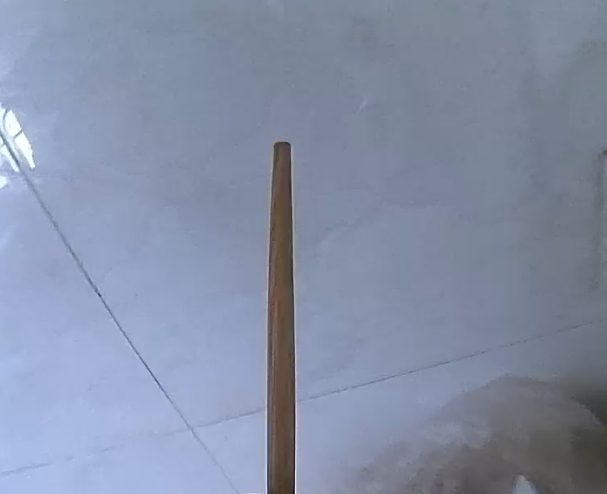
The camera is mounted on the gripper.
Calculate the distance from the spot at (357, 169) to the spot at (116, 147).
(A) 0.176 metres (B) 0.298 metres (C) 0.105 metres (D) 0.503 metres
C
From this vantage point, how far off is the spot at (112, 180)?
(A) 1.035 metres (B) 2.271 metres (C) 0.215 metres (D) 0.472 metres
C
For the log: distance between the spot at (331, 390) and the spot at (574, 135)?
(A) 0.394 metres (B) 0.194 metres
B
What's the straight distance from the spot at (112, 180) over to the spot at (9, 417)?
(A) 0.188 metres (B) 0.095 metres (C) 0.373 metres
A
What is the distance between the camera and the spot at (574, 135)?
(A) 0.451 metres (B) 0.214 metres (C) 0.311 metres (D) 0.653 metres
B
